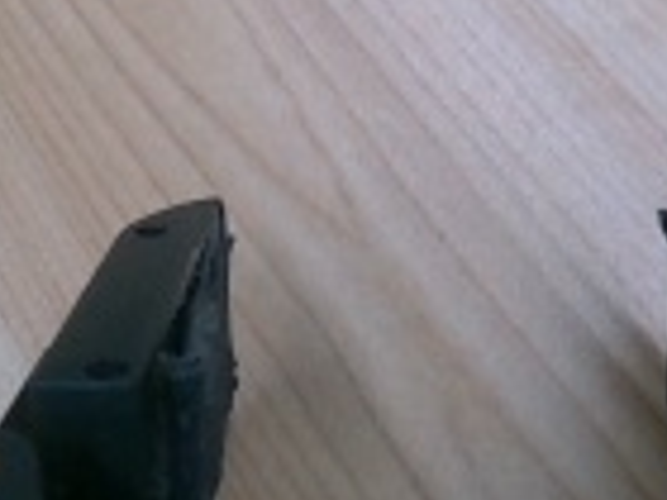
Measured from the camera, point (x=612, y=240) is 4.6 inches away.
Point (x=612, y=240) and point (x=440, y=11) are 1.5 inches apart.
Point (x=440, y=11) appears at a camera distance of 5.2 inches.
